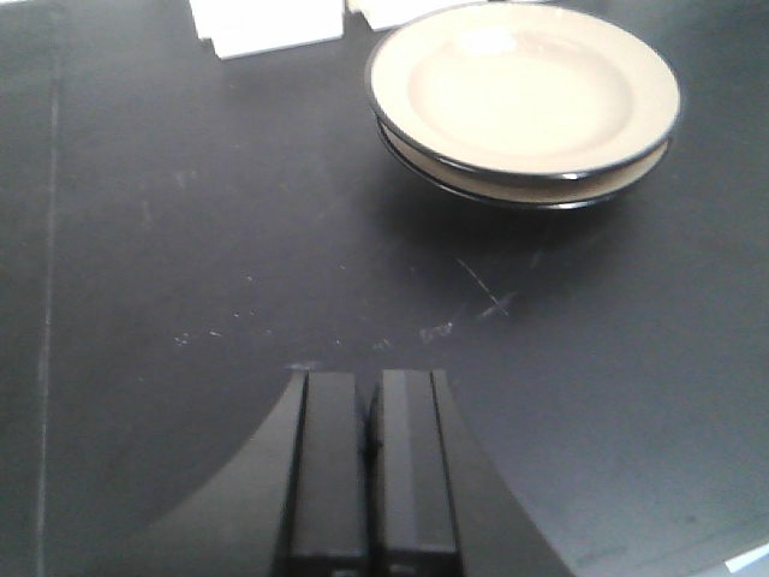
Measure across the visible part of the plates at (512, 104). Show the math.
Real size ≈ 21.1 cm
Edges: (370, 96), (679, 115)
Size in the image = √((679 - 370)² + (115 - 96)²) = 310 px
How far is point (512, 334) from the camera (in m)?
0.382
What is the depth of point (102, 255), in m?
0.441
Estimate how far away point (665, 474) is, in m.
0.321
